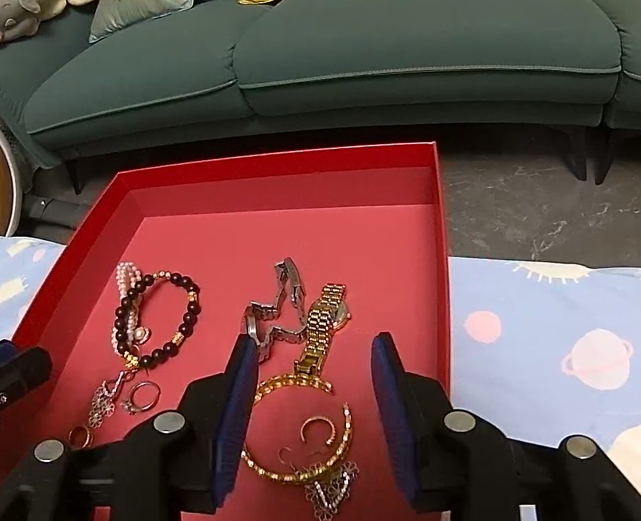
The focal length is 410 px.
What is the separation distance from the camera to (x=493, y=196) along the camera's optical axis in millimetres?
799

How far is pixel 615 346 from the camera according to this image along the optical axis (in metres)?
0.17

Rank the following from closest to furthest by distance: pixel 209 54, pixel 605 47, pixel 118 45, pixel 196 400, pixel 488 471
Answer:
pixel 488 471 < pixel 196 400 < pixel 605 47 < pixel 209 54 < pixel 118 45

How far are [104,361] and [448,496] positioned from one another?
0.767ft

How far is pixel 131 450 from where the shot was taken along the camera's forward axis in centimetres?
6.8

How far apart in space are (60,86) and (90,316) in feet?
2.97

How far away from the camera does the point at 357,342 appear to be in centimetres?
21.4

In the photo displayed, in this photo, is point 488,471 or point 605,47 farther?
point 605,47

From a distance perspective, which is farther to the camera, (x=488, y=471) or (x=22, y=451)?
(x=22, y=451)

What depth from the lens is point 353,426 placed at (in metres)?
0.18

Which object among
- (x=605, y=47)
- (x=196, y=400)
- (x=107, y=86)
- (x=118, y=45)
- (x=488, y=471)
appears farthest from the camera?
(x=118, y=45)

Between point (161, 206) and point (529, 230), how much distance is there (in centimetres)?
67.0

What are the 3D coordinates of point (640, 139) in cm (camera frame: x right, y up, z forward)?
(83.3, 29.5, 79.7)

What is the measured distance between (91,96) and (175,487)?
3.220 feet

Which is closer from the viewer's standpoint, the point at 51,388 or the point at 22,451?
the point at 22,451

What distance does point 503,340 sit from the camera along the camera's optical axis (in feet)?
0.64

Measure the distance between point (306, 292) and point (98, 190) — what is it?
118.9 cm

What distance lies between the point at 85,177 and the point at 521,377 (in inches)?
57.00

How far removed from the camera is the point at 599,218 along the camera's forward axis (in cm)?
69.2

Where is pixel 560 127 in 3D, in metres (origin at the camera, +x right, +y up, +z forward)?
(0.493, 0.263, 0.709)

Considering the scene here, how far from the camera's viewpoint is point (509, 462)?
6.5 cm

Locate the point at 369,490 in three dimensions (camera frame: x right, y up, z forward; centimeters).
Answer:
(2.2, -10.2, 16.1)

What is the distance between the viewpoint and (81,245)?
0.842 ft
